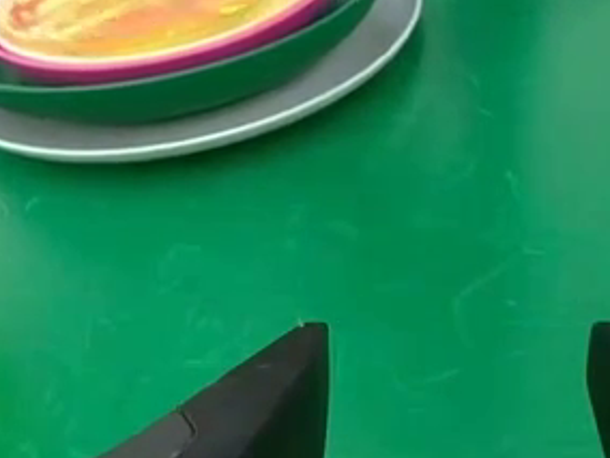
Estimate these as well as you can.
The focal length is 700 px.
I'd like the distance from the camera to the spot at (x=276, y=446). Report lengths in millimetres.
About 77 millimeters.

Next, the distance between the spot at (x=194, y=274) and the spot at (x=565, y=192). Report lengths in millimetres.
About 147 millimeters.

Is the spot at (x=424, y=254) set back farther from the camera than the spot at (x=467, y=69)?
No.

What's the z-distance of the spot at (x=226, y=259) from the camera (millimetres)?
About 271 millimeters.

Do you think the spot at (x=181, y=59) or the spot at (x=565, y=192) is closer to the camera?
The spot at (x=565, y=192).

